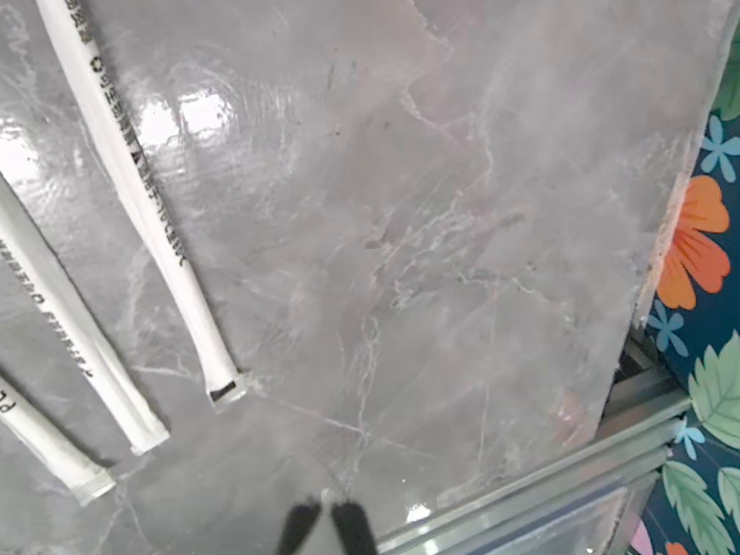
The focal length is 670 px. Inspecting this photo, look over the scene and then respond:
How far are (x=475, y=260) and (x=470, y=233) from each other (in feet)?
0.053

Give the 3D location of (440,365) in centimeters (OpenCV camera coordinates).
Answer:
(3.1, 3.5, 32.4)

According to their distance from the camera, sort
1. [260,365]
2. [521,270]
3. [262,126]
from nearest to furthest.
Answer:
[262,126] → [260,365] → [521,270]

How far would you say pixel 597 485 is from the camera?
483 millimetres

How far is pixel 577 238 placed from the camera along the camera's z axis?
1.011ft

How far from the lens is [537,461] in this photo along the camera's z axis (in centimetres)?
43.2

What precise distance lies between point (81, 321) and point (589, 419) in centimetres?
31.5

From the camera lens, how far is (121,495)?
0.281 meters

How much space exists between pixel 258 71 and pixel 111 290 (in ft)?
0.272

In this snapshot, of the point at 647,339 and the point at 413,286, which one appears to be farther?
the point at 647,339

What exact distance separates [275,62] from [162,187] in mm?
49

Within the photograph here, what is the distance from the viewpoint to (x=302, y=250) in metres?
0.239

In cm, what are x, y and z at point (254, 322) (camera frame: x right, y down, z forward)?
(-4.3, 1.4, 25.2)

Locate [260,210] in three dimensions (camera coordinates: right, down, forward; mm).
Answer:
(-36, -22, 219)

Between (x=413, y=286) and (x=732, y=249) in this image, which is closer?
(x=413, y=286)

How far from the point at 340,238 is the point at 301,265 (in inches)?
0.66

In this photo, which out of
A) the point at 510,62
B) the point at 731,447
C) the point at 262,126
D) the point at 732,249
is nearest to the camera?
the point at 262,126

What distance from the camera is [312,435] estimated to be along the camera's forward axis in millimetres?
315

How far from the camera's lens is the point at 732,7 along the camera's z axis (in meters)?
0.259

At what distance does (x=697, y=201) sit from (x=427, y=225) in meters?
0.229

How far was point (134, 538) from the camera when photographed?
0.304 meters

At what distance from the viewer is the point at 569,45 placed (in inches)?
9.20
